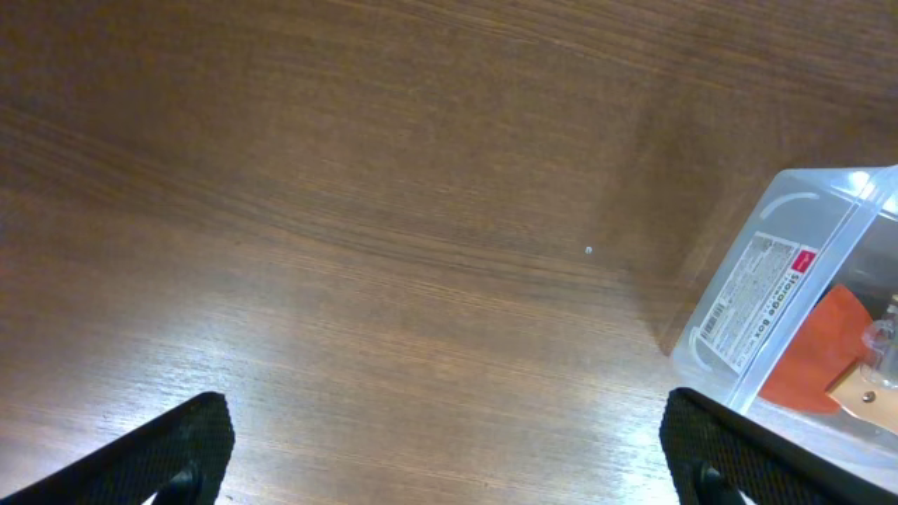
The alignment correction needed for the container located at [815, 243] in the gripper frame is 19.7 centimeters right and 3.0 centimeters down.
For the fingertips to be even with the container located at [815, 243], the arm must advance 15.0 centimeters.
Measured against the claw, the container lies right.
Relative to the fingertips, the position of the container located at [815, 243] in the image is higher.
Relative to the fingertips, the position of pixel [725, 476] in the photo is lower.
